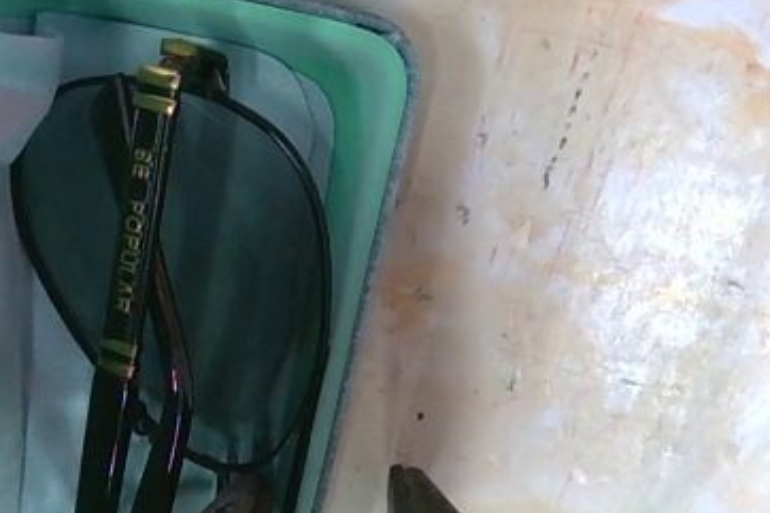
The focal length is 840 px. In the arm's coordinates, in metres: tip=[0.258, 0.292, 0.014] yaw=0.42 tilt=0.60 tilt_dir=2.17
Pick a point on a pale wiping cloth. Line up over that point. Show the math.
Pale wiping cloth: at (5, 69)
Spot straight below the gripper: (332, 481)
Offset right in the image: about -0.050 m
Offset up in the image: about 0.068 m
Image right, in the arm's axes = (cos(yaw), sin(yaw)) = (cos(0.42), sin(0.42)) = (0.913, 0.408)
Image up, in the arm's axes = (-sin(yaw), cos(yaw)) = (-0.408, 0.913)
Move = offset right * image right + offset up * image up = -0.050 * (0.913, 0.408) + 0.068 * (-0.408, 0.913) = (-0.073, 0.042) m
Target = tip + move = (0.258, 0.292) + (-0.073, 0.042) = (0.185, 0.334) m
Distance to move = sqrt((-0.073)^2 + 0.042^2) = 0.084 m
Lined up before the move (within 0.02 m)? 0.084 >= 0.02, so no
